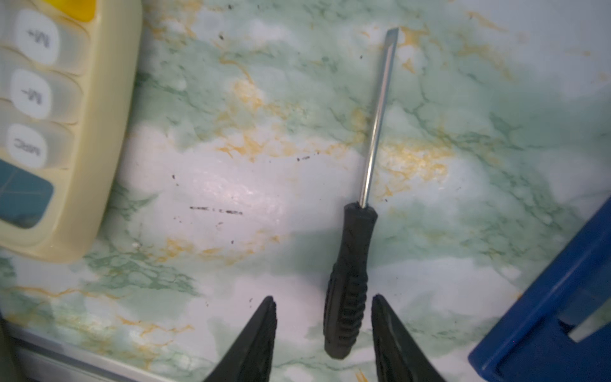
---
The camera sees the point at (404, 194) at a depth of 11 cm.
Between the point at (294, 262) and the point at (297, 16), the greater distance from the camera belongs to the point at (294, 262).
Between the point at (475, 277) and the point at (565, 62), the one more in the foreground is the point at (565, 62).
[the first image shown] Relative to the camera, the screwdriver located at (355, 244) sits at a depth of 10 cm.
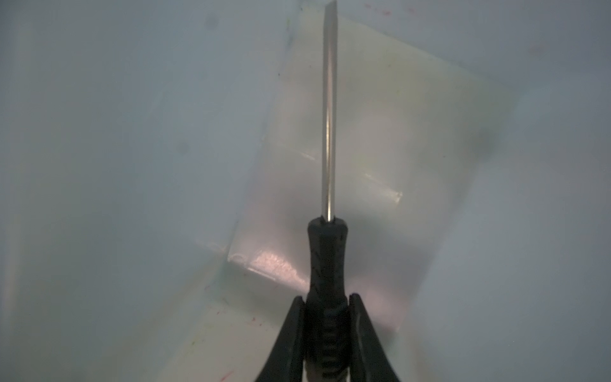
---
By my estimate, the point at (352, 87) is 10 cm from the camera.
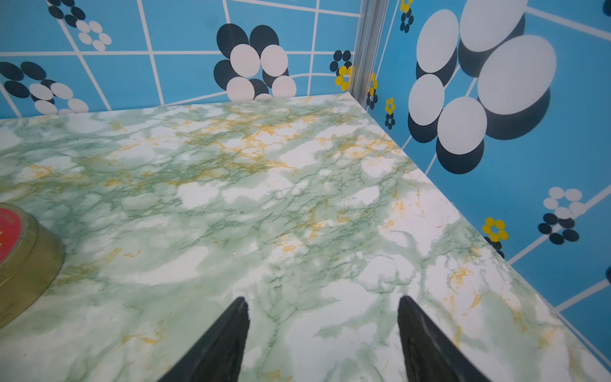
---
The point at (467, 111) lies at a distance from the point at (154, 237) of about 41 cm.
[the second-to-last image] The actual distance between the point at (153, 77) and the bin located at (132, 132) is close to 3 cm.
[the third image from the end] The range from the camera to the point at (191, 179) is 11 cm.
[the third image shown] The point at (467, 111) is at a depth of 30 cm.
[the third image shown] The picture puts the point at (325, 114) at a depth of 42 cm.
